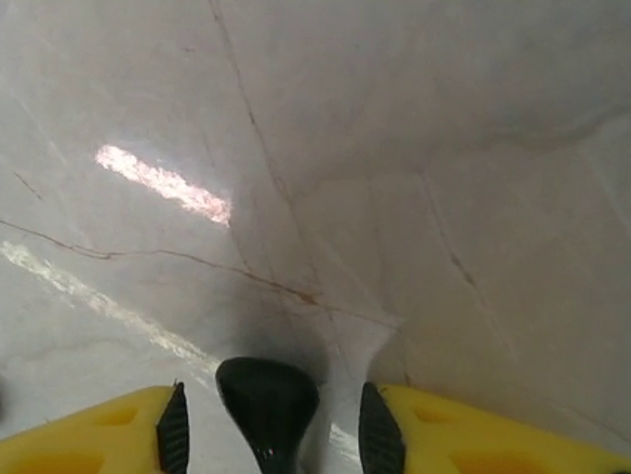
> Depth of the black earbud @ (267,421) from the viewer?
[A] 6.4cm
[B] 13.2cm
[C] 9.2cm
C
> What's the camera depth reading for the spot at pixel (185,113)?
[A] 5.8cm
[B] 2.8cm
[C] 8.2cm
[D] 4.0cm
C
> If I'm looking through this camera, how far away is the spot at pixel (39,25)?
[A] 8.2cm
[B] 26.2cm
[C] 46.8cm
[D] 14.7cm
A
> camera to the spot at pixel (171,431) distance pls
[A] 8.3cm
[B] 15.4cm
A
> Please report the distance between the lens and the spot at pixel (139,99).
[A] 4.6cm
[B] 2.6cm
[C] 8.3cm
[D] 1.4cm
C
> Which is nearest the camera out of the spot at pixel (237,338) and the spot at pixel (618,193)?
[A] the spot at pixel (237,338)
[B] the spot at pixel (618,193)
B
